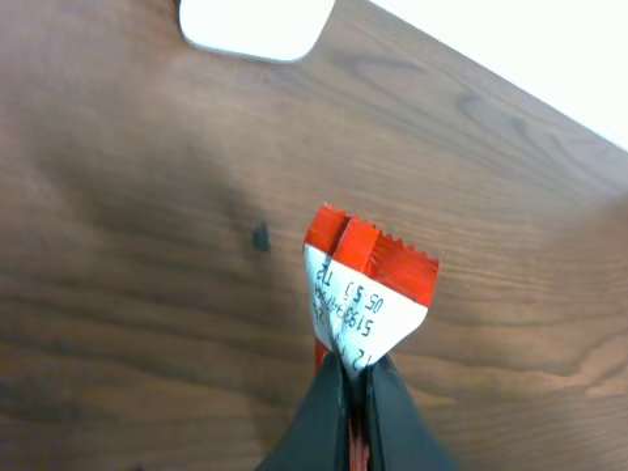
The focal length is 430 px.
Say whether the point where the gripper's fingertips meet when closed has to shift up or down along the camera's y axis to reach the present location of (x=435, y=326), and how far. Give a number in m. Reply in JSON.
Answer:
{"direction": "down", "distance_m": 0.021}

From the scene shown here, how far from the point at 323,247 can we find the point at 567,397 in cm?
28.5

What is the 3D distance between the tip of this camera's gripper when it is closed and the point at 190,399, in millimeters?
98

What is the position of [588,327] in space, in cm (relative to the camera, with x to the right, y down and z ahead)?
(23.3, 7.8, 34.0)

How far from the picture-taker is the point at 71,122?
0.20 metres

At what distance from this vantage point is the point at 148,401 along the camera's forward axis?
0.16m

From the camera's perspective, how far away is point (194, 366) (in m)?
0.18

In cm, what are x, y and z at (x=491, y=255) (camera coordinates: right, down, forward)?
(13.6, 1.5, 31.4)

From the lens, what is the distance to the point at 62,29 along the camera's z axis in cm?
21.7

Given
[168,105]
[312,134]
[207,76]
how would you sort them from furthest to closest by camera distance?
[312,134]
[207,76]
[168,105]

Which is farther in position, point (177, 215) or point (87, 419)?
point (177, 215)

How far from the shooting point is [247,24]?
250 millimetres

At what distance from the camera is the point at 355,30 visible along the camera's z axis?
359 mm

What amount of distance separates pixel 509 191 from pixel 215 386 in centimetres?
31.0

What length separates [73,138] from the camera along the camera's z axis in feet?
0.64

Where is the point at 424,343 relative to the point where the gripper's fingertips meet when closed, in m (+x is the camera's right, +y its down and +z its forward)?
(0.056, 0.028, 0.147)

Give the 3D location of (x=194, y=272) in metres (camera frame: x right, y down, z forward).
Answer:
(-0.052, 0.017, 0.194)

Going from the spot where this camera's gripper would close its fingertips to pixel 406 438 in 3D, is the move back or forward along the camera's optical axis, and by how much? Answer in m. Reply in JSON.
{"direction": "back", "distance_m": 0.036}

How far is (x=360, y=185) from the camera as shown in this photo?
0.27m

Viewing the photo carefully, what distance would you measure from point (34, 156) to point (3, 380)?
89 mm

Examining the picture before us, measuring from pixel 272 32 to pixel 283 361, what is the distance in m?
0.19

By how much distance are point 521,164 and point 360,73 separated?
0.20 metres

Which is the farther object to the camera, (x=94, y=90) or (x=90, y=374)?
(x=94, y=90)

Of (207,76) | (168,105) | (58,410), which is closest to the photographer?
(58,410)

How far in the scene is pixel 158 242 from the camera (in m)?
0.19

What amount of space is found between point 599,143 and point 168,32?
0.59 metres

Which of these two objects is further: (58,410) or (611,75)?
(611,75)
